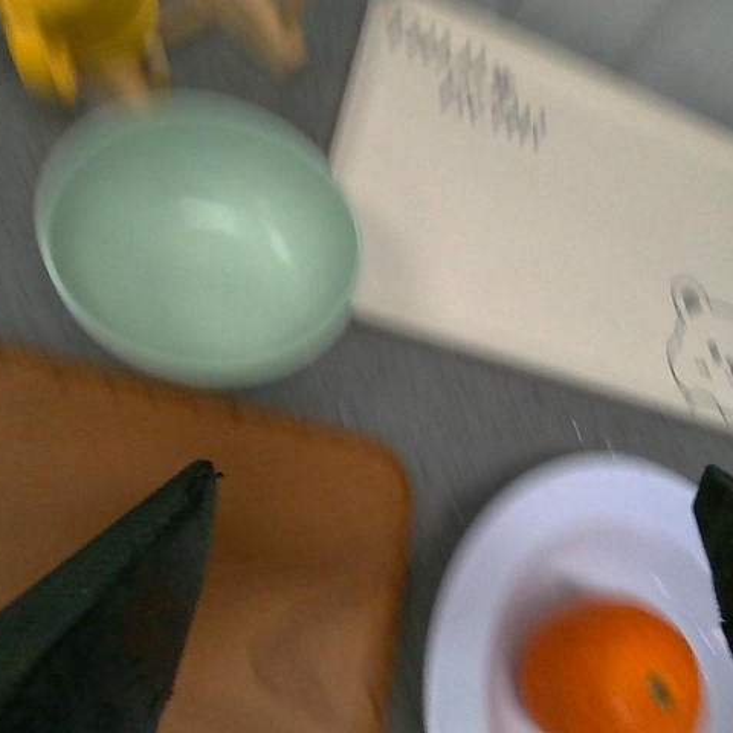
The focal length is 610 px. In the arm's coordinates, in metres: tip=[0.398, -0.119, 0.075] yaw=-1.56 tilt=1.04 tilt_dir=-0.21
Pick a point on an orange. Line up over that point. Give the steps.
Orange: at (608, 668)
Spot straight below the gripper: (251, 608)
Offset right in the image ~ 0.139 m
Offset up in the image ~ -0.021 m
Image right, in the arm's axes = (cos(yaw), sin(yaw)) = (cos(-1.56), sin(-1.56)) = (0.011, -1.000)
Image up, in the arm's axes = (-sin(yaw), cos(yaw)) = (1.000, 0.011)
Move = offset right * image right + offset up * image up = 0.139 * (0.011, -1.000) + (-0.021) * (1.000, 0.011) = (-0.019, -0.139) m
Goal = tip + move = (0.398, -0.119) + (-0.019, -0.139) = (0.379, -0.258) m
Distance to move = sqrt((-0.019)**2 + (-0.139)**2) = 0.140 m
Lined up already (within 0.02 m)? 0.140 >= 0.02, so no
